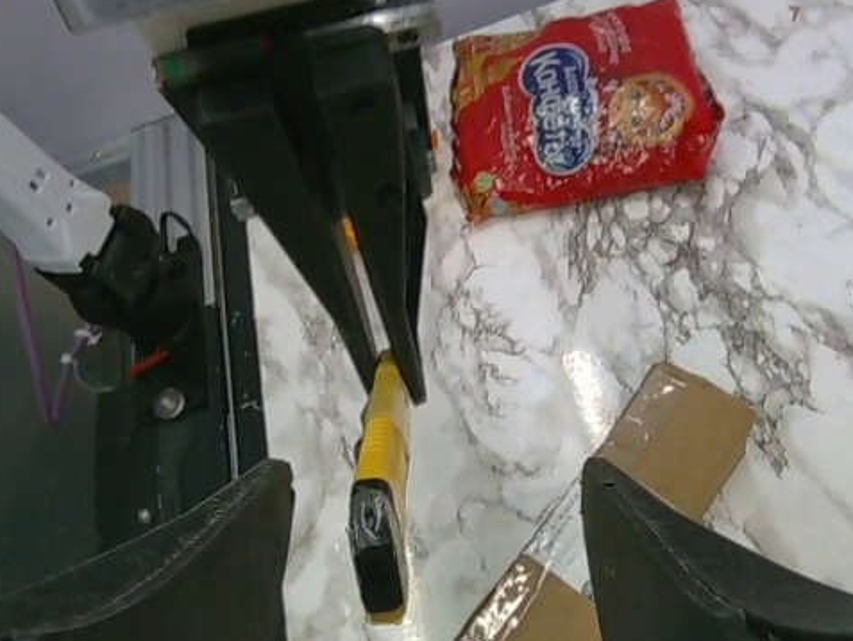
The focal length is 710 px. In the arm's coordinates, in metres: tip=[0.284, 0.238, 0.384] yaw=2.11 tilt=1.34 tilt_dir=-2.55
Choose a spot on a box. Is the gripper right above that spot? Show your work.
Box: pixel (528, 640)
Where the gripper would land: (554, 638)
Gap right in the image ≈ -0.014 m
Gap up in the image ≈ 0.000 m
Image right, in the arm's axes = (cos(yaw), sin(yaw)) = (cos(2.11), sin(2.11)) = (-0.513, 0.858)
Image up, in the arm's axes = (-sin(yaw), cos(yaw)) = (-0.858, -0.513)
Move = gap right · image right + gap up · image up = -0.014 · (-0.513, 0.858) + 0.000 · (-0.858, -0.513) = (0.007, -0.012) m
Target = tip + move = (0.284, 0.238) + (0.007, -0.012) = (0.291, 0.226) m
Distance to move = √(0.007² + (-0.012)²) = 0.014 m
Lined up (within 0.02 m)? 0.014 < 0.02, so yes
